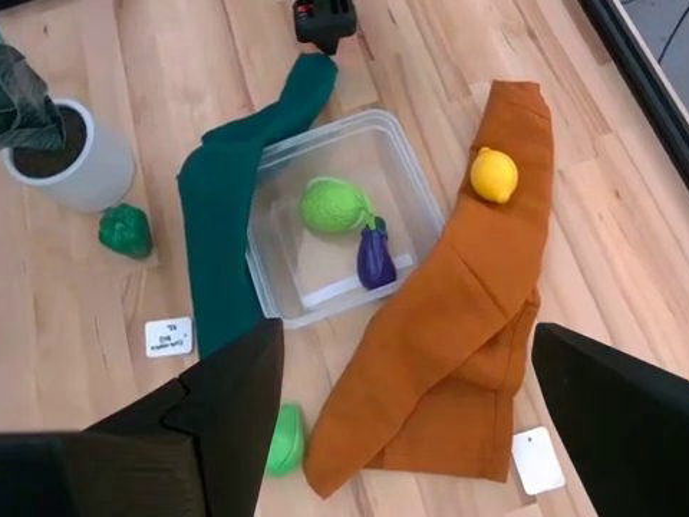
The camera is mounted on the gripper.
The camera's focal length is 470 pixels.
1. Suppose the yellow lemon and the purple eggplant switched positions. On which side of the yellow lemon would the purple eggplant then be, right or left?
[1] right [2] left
1
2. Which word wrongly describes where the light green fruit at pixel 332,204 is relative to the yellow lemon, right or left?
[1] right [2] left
1
